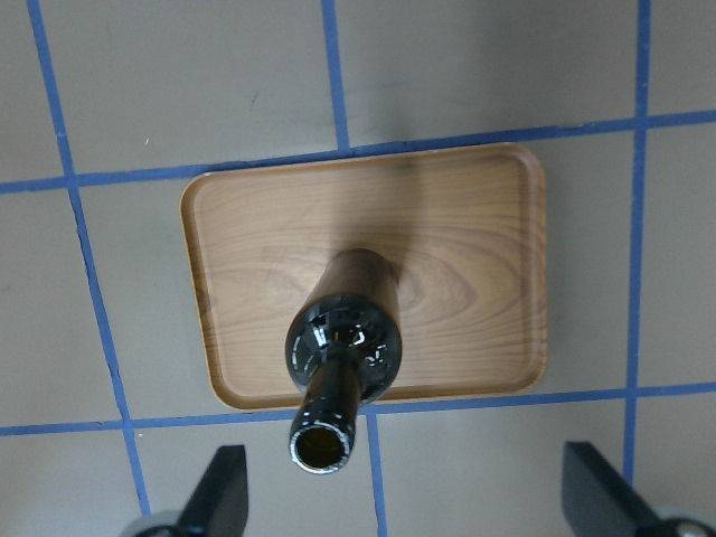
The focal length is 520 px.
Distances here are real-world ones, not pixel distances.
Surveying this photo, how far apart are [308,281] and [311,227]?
49 mm

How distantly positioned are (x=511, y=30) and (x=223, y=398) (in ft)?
1.35

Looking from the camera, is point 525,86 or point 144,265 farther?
point 144,265

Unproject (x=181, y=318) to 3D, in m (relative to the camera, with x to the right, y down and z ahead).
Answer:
(-0.169, 0.048, 0.484)

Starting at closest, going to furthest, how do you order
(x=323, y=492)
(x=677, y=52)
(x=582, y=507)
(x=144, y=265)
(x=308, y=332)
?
(x=582, y=507), (x=308, y=332), (x=677, y=52), (x=144, y=265), (x=323, y=492)

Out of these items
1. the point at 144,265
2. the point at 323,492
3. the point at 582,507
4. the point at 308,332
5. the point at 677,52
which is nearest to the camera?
the point at 582,507

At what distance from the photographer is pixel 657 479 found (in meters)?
0.50

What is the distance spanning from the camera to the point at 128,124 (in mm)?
442

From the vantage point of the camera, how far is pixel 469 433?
1.635ft

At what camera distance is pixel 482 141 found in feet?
1.41

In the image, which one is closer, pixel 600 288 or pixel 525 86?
pixel 525 86

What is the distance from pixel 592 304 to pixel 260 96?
13.39 inches

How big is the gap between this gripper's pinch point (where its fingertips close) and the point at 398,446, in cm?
36.6

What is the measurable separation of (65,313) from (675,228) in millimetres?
555

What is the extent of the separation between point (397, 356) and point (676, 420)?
0.34 meters

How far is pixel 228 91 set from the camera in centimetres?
43.1

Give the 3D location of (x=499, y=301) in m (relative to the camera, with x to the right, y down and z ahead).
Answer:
(0.122, 0.030, 0.462)

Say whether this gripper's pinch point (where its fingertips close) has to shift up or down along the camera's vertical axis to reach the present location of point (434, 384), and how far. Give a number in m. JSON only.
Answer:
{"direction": "down", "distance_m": 0.051}

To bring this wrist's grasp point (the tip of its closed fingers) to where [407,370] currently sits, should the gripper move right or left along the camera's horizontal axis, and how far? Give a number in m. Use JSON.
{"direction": "right", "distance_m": 0.030}

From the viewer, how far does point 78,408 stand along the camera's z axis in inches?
20.25

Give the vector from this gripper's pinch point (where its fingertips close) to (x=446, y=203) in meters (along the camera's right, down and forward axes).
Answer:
(0.060, -0.114, 0.283)

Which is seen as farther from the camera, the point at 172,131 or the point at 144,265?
the point at 144,265

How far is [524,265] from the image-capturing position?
1.484ft

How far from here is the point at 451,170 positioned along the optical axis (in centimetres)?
43.6

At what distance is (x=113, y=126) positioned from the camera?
443 millimetres

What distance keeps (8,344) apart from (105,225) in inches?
6.41

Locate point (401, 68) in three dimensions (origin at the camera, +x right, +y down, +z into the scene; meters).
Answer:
(0.031, -0.161, 0.420)
